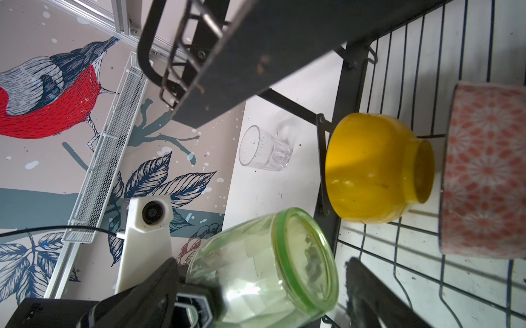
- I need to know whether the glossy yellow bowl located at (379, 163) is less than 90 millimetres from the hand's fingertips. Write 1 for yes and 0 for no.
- 0
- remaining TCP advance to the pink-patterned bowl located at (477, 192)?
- 14 millimetres.
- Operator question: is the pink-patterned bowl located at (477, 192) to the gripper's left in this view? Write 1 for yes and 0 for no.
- 0
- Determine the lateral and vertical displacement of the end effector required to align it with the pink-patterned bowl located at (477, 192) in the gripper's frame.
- 111 millimetres right, 32 millimetres up.
